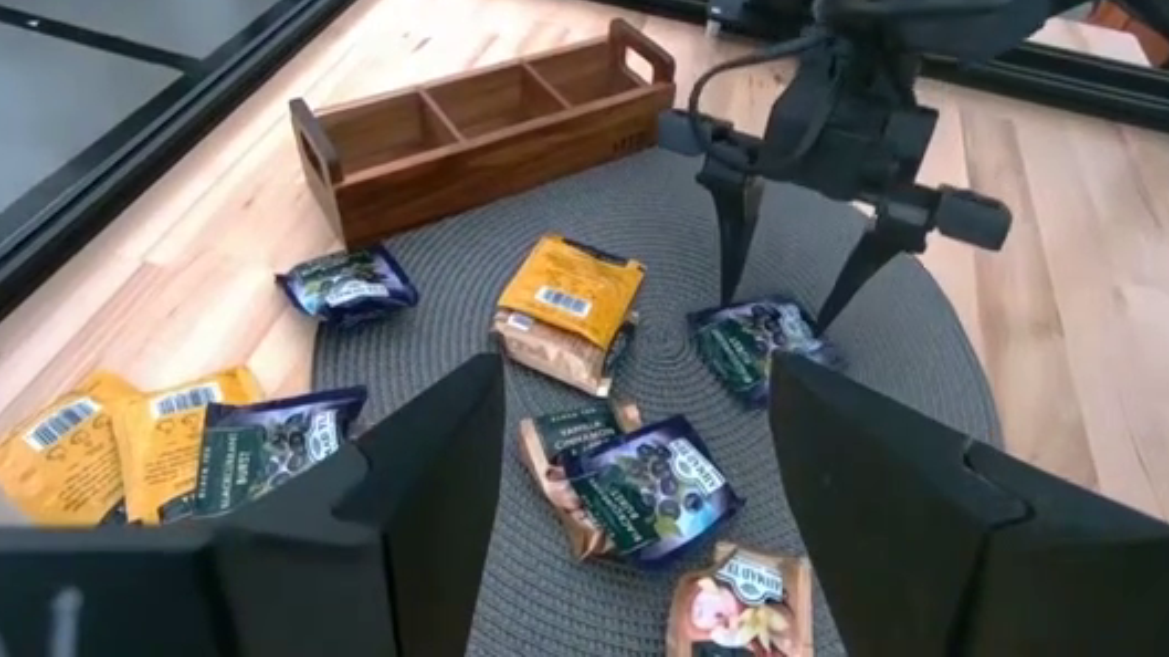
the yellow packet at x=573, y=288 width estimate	3 in
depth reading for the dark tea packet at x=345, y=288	15 in
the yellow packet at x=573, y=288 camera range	16 in
